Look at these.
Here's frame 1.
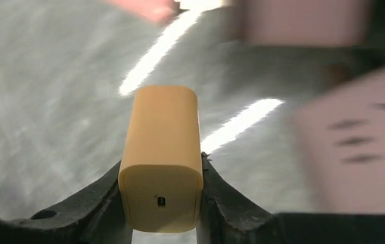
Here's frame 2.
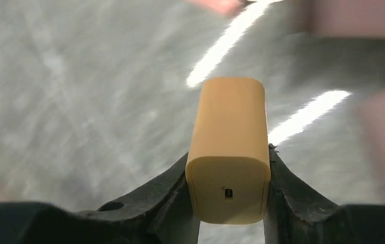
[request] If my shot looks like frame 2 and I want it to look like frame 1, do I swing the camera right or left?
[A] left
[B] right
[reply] [B]
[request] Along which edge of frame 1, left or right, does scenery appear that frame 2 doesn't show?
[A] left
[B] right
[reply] [B]
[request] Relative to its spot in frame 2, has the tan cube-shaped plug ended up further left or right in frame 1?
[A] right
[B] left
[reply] [B]
